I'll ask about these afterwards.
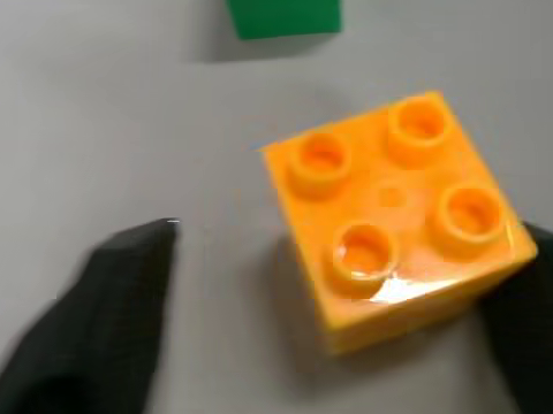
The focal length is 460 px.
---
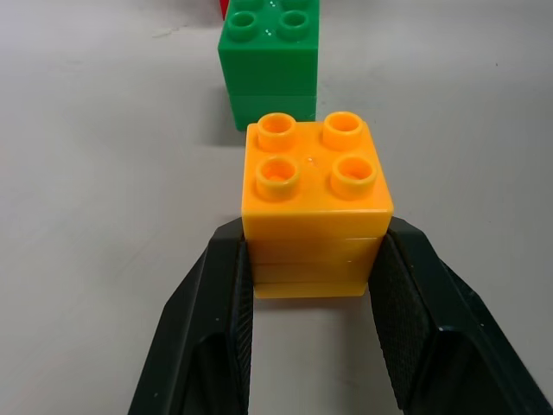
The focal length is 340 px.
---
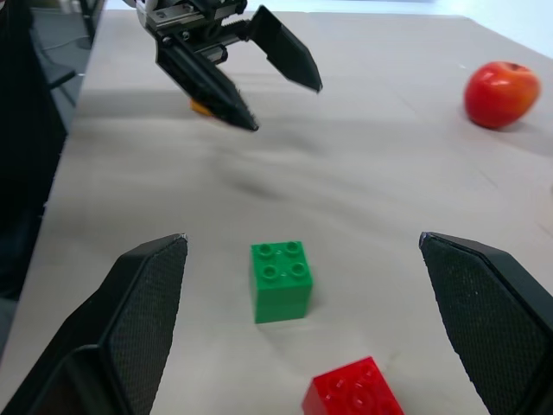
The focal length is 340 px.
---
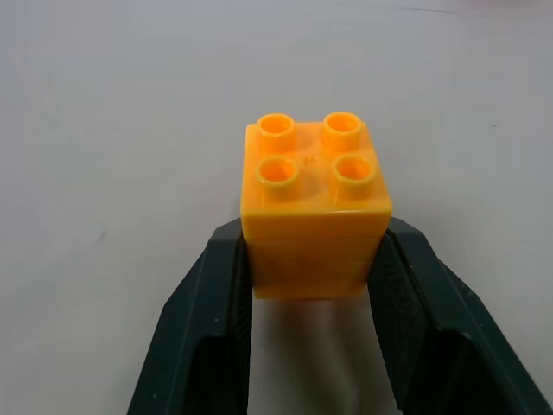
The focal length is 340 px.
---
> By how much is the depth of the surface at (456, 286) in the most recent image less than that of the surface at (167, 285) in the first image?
0.028 m.
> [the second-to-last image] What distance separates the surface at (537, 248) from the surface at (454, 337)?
Around 0.242 m.
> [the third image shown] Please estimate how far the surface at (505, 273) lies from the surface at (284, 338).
Around 0.145 m.
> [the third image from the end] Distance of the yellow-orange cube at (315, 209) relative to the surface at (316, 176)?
Around 0.010 m.
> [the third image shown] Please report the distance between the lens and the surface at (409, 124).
Around 0.391 m.
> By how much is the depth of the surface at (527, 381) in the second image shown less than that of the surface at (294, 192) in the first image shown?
0.028 m.
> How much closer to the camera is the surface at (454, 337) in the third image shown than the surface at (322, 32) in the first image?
0.049 m.
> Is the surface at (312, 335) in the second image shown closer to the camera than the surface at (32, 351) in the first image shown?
No.
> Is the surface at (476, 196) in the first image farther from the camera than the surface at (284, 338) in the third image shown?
No.
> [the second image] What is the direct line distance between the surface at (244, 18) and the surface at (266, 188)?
Around 0.071 m.
